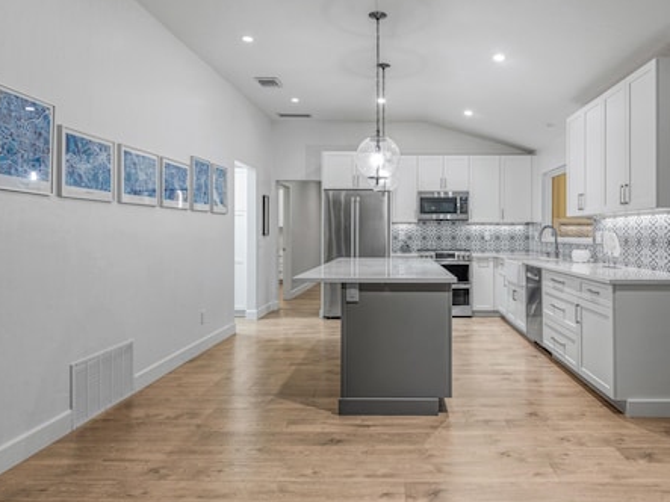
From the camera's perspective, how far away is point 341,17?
3802 millimetres

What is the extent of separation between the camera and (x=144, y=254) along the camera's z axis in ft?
13.1

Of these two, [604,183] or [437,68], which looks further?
[437,68]

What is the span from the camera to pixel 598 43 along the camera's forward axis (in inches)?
138

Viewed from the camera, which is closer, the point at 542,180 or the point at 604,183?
the point at 604,183

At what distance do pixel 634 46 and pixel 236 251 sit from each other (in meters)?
5.18

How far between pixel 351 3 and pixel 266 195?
154 inches

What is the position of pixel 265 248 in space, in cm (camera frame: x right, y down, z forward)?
(-97, -4, 728)

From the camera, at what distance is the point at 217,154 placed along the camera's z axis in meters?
5.38

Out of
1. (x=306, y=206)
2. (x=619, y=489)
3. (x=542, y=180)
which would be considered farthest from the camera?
(x=306, y=206)

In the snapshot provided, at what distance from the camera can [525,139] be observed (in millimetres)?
6490

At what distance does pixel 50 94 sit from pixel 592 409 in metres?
3.87

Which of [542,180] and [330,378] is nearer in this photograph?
[330,378]

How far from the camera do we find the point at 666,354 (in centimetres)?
321

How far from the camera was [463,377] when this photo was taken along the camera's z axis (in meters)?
4.15

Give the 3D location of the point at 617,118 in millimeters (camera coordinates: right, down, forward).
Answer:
(2121, -993, 3669)

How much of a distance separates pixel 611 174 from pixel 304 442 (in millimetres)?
2974

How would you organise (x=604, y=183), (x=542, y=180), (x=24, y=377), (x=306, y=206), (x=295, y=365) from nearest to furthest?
(x=24, y=377) → (x=604, y=183) → (x=295, y=365) → (x=542, y=180) → (x=306, y=206)

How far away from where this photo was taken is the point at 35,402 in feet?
9.43

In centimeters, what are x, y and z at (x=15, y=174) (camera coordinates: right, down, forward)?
(-161, -39, 269)

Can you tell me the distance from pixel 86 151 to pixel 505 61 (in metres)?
3.34

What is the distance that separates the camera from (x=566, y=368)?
4337 mm

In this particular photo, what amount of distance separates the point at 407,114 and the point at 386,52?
2436mm
